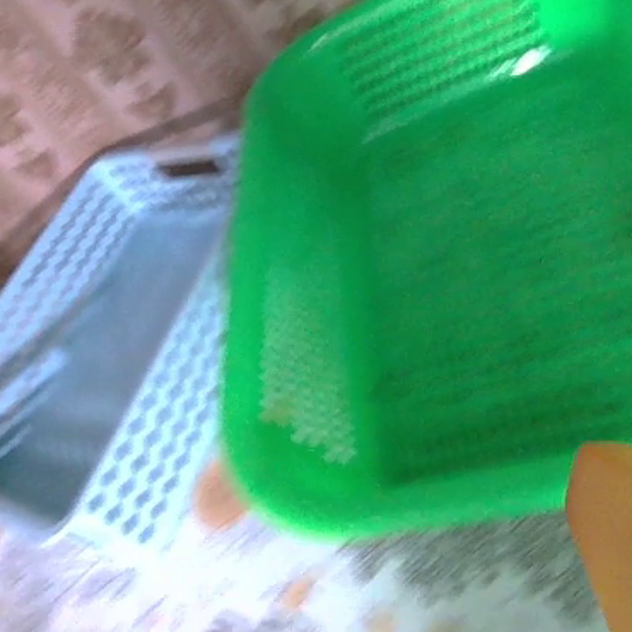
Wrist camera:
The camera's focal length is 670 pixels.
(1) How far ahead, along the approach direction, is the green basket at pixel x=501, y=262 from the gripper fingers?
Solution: Around 27.1 centimetres forward.
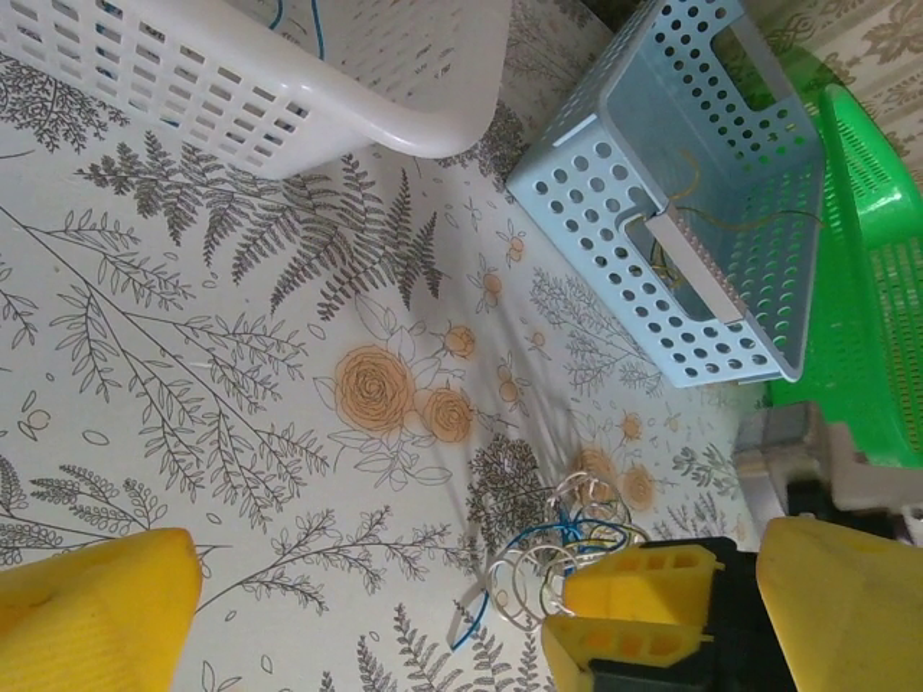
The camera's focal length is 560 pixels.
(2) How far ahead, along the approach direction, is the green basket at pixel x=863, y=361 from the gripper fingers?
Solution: Around 29.5 centimetres forward.
